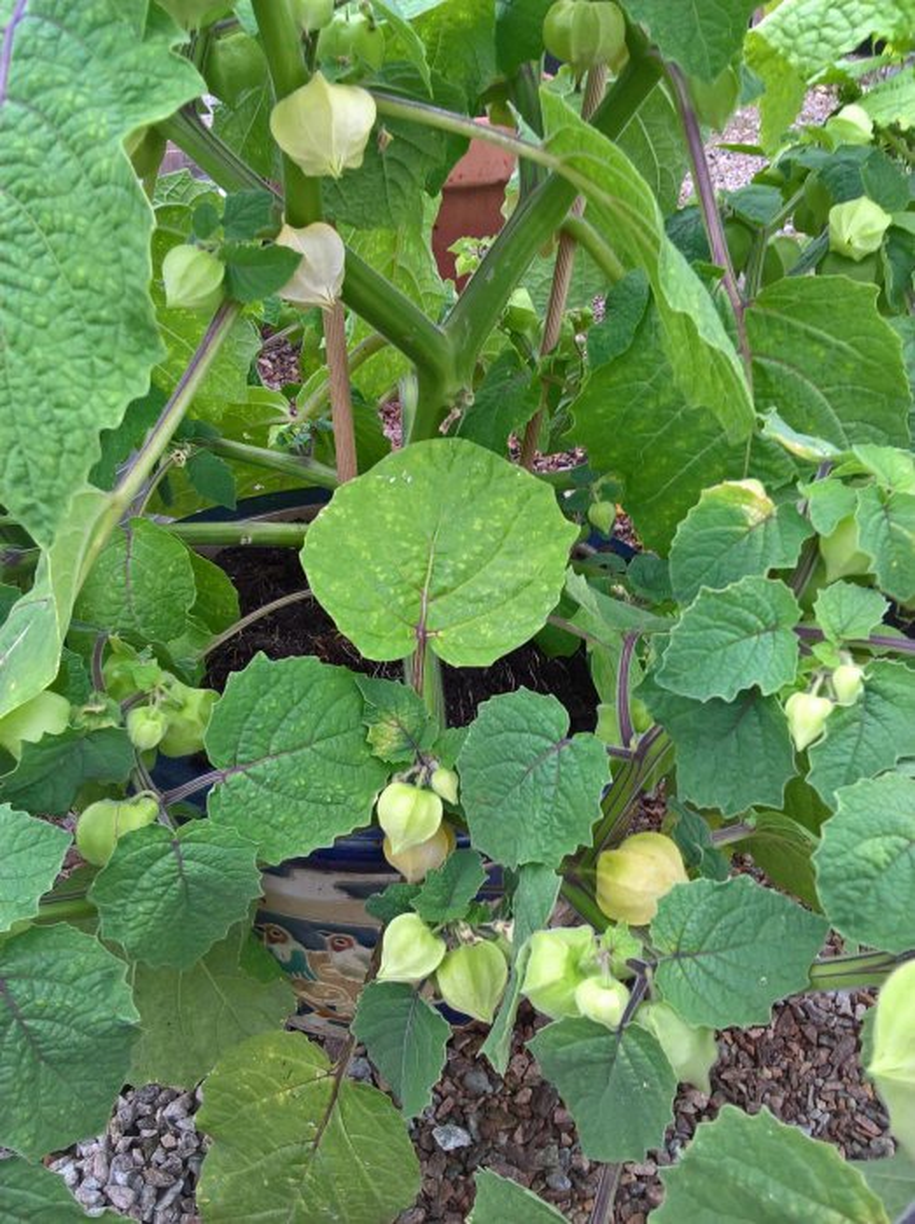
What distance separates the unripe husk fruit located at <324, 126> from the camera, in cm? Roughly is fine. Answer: 55 cm.
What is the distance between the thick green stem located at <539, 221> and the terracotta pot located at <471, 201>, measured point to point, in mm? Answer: Best guess: 803 mm.
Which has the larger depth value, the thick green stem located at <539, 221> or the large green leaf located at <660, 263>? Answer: The thick green stem is further away.
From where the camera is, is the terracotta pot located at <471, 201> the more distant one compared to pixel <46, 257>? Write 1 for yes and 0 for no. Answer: 1
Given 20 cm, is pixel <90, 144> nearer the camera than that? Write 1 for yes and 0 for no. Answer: 0
